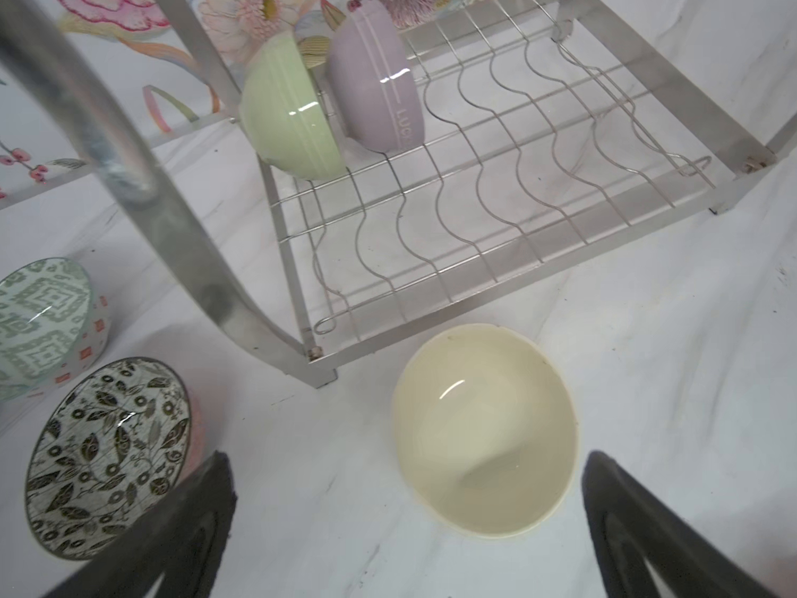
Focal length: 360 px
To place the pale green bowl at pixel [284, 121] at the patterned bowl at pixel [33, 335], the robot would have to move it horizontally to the left in the image.
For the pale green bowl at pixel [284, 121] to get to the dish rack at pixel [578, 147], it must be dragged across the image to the right.
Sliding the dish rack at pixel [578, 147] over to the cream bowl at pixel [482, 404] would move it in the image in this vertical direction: down.
